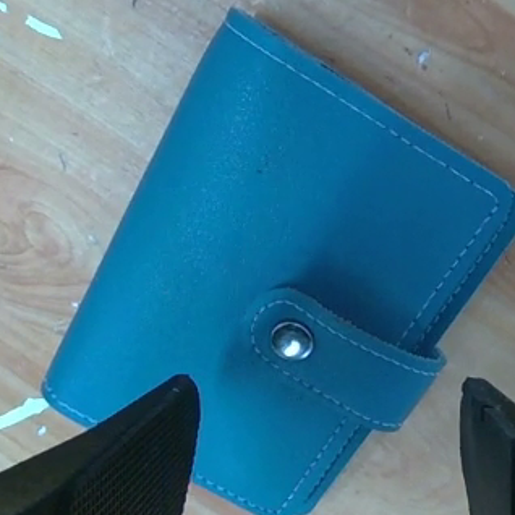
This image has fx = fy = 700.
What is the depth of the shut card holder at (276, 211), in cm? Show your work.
Actual size ≈ 8.0 cm
Edges: (132, 201), (440, 371)
Size in the image = √((440 - 132)² + (371 - 201)²) = 352 px
Distance from the camera = focal length · actual size / size in the image = 700 · 8.0 / 352 = 15.9 cm
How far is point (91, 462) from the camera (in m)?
0.10
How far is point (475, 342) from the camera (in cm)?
17.6
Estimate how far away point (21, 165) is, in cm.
17.4
